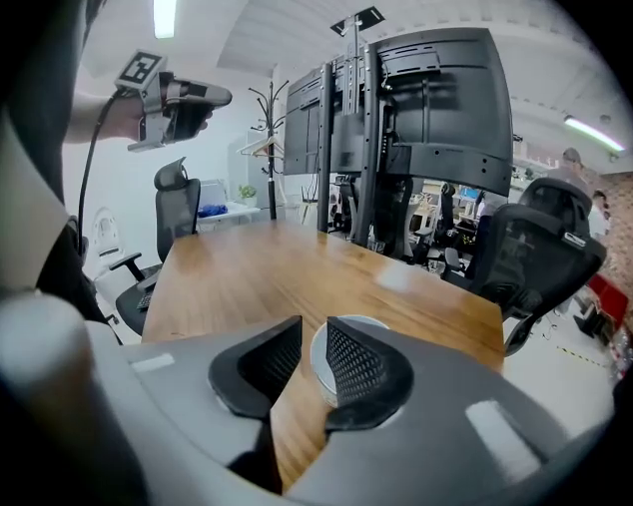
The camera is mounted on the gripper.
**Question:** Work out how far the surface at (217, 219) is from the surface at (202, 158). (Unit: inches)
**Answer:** Around 44.8 in.

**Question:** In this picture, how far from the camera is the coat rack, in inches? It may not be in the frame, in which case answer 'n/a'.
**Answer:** Around 36.8 in.

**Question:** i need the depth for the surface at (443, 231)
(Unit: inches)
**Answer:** Around 63.1 in.

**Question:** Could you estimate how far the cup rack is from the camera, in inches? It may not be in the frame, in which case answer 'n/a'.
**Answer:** n/a

